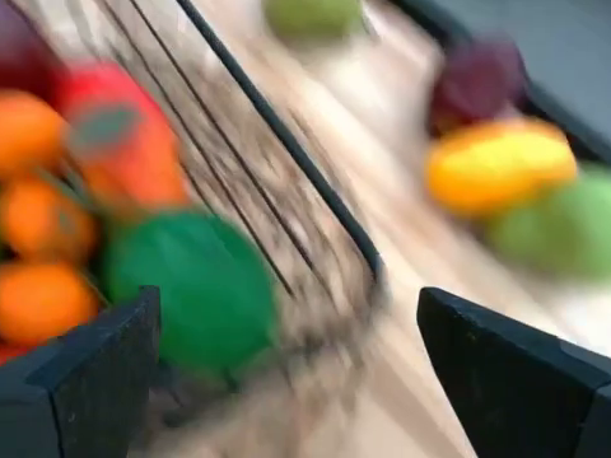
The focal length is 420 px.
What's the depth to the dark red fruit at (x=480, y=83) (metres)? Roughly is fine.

About 0.30 m.

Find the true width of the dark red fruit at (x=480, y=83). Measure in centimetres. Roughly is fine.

7 cm

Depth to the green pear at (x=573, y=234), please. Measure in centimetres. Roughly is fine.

That's 25 cm.

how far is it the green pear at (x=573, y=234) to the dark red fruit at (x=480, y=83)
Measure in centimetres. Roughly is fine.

That's roughly 12 cm.

